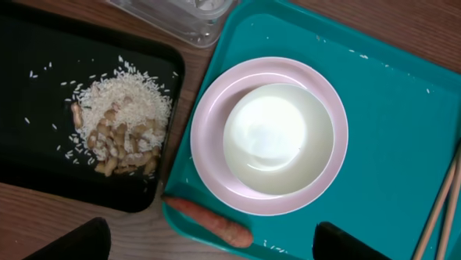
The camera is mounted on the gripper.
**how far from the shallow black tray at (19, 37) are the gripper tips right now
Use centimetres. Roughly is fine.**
approximately 33 centimetres

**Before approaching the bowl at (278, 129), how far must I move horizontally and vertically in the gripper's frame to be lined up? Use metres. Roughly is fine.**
0.08 metres to the right, then 0.05 metres down

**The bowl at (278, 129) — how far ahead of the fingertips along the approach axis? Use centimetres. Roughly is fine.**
approximately 21 centimetres

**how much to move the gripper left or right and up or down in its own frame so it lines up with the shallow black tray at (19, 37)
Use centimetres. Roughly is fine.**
22 centimetres to the left, then 5 centimetres up

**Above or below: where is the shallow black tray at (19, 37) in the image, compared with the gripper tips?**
above

